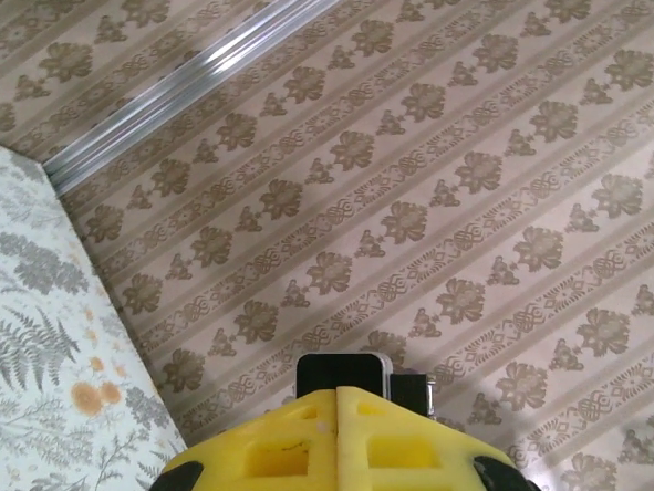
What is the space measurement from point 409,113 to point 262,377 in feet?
1.516

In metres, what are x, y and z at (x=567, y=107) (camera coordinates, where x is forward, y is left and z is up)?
(0.638, -0.358, 0.205)

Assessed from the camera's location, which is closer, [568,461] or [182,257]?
[568,461]

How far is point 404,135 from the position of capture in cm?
66.9

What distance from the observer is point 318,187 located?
67.5 centimetres

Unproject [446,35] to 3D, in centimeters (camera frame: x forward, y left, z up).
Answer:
(68.6, -19.0, 33.3)

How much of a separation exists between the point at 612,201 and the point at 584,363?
0.231 metres

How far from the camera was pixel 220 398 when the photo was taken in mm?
639

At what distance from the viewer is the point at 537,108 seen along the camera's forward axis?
64.5 cm

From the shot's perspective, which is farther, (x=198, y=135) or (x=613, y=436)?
(x=198, y=135)

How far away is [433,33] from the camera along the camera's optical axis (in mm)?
690

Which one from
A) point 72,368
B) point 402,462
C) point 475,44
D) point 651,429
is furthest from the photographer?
point 475,44

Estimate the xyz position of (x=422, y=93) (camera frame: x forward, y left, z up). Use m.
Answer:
(0.676, -0.149, 0.238)

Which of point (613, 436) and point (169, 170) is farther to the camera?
point (169, 170)

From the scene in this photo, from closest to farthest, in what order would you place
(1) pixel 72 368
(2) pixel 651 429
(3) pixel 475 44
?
1. (1) pixel 72 368
2. (2) pixel 651 429
3. (3) pixel 475 44

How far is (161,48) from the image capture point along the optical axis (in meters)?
0.655

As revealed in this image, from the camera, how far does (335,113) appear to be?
2.270ft

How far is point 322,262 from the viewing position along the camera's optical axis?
2.145 ft

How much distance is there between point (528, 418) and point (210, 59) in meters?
0.726

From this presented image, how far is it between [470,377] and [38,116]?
2.398 feet

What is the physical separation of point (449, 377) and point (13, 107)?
716 millimetres

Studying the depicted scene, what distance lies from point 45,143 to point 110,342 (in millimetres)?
350

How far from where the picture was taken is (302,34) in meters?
0.723
